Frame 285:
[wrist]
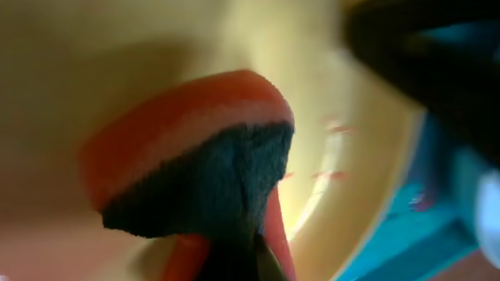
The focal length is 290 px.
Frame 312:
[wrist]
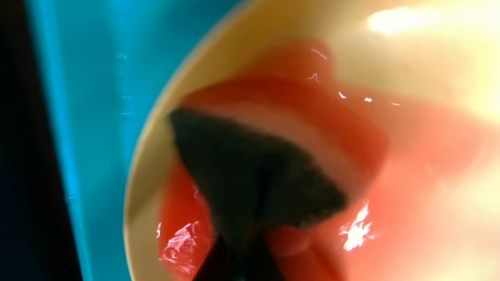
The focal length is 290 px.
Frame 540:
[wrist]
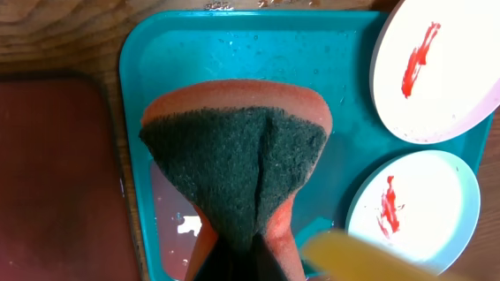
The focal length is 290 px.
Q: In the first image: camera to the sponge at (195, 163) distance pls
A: 2.7 in
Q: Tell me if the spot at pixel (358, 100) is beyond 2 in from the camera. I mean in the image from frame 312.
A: yes
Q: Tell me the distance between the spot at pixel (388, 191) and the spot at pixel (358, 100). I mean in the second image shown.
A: 1.4 in
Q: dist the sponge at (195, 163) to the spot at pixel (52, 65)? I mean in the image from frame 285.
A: 1.6 in
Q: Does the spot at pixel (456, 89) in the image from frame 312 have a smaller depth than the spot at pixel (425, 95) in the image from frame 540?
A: yes
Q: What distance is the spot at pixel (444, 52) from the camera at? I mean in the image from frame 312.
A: 3.3 in
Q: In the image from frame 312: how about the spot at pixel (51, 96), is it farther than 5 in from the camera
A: no
